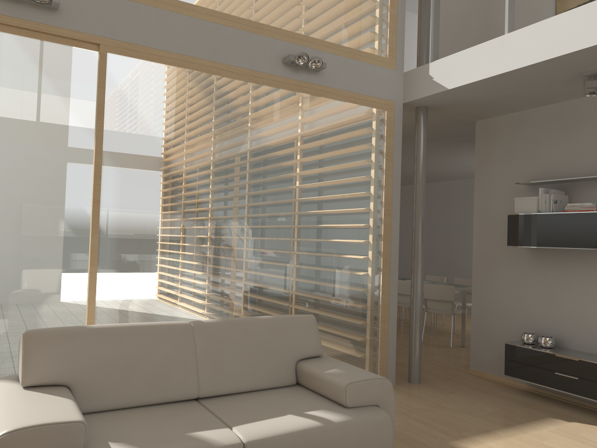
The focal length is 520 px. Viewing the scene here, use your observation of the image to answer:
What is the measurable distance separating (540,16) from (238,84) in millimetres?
3092

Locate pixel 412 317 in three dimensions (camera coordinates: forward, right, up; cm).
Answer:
(502, 111, -91)

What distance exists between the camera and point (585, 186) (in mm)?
4543

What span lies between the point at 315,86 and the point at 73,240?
2.33m

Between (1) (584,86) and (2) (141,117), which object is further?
(1) (584,86)

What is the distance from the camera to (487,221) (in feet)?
17.8

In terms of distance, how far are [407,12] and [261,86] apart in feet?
19.3

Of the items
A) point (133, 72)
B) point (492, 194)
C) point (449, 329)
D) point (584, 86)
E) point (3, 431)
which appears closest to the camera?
point (3, 431)

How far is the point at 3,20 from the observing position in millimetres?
3257

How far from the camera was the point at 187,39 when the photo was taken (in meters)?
3.88

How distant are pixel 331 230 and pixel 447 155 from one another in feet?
13.0

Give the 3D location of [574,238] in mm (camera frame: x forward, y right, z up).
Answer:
(4299, 2295, -124)

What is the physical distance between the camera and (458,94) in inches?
182

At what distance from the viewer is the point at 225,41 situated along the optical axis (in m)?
4.04

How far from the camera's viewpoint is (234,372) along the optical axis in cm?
305

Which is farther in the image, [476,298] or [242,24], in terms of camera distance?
[476,298]

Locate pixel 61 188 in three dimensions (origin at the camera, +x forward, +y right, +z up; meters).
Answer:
(3.45, -1.58, 0.24)

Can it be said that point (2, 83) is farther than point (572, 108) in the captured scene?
No

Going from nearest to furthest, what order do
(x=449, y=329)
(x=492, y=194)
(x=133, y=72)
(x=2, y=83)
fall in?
(x=2, y=83)
(x=133, y=72)
(x=492, y=194)
(x=449, y=329)

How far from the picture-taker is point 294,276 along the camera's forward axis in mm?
4344

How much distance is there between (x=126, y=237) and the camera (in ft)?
11.9

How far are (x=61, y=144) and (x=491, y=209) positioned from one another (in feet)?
13.4

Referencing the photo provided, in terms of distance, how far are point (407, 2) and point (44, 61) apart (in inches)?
271
